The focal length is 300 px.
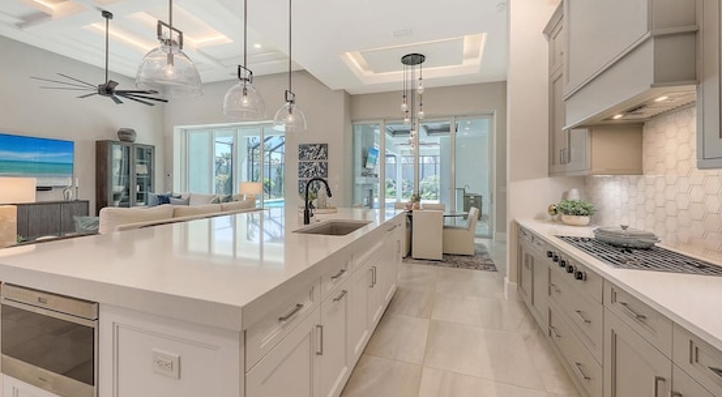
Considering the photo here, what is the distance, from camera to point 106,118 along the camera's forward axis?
5.97 m

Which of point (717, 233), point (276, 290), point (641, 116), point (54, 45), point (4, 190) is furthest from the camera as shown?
point (54, 45)

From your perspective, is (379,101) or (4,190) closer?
(4,190)

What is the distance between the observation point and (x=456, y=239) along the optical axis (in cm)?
500

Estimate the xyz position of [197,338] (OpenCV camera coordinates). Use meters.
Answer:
(-0.45, 0.39, 0.83)

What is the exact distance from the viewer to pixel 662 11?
4.06ft

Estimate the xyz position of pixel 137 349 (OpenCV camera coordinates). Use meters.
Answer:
(-0.68, 0.45, 0.90)

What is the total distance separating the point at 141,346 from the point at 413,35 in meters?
4.23

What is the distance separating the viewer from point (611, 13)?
1.55 m

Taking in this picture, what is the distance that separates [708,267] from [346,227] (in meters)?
2.04

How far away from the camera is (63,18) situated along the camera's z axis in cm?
388

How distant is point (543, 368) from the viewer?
2.04m

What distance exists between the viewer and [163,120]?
290 inches

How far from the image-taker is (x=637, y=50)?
53.4 inches

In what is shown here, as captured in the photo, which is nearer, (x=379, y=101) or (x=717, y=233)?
(x=717, y=233)

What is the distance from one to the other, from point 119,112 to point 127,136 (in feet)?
2.05

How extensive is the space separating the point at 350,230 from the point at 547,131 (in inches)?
84.9

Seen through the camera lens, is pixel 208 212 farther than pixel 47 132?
No

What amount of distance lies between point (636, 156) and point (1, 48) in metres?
8.19

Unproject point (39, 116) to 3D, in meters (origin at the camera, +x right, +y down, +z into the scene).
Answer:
(-5.57, -1.42, 4.95)

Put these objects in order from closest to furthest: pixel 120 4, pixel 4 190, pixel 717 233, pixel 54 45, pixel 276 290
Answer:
1. pixel 276 290
2. pixel 717 233
3. pixel 4 190
4. pixel 120 4
5. pixel 54 45

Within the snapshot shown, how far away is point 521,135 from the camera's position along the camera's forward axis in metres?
3.05

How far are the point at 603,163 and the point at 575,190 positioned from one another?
0.70 m
